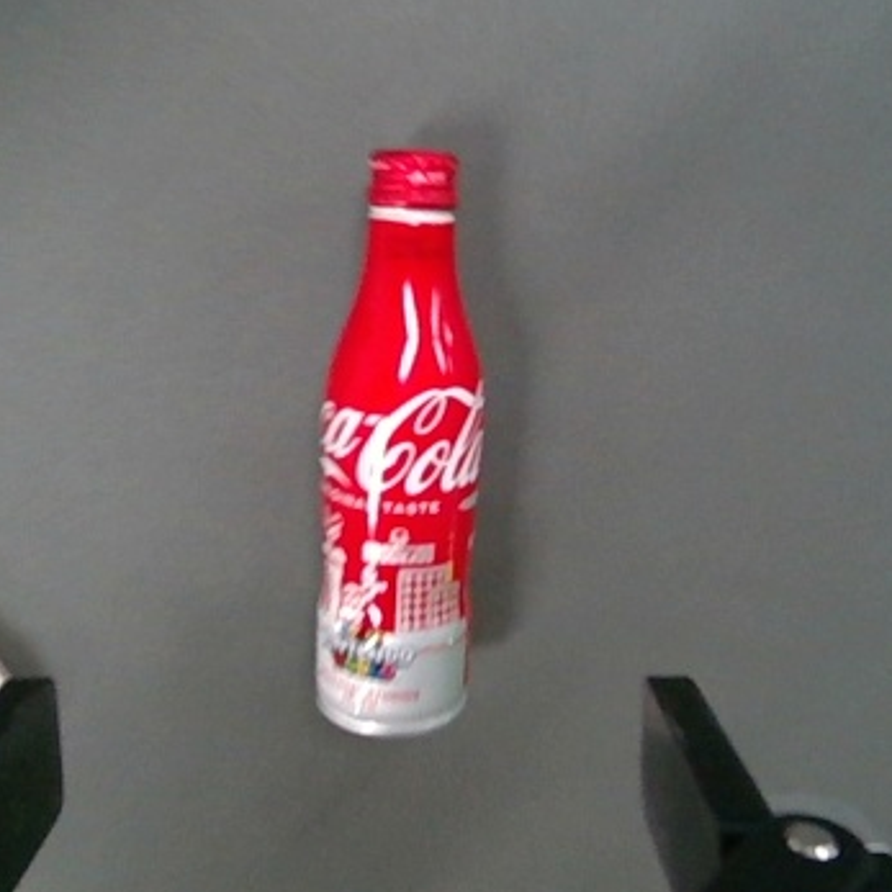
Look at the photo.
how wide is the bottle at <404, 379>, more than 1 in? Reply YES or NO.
YES

